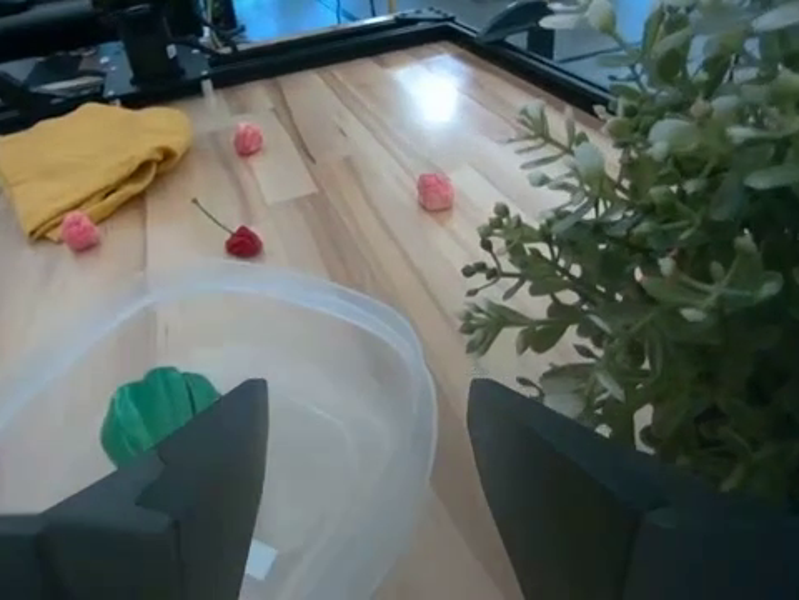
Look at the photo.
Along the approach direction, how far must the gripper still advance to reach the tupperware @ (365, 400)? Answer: 13.0 centimetres
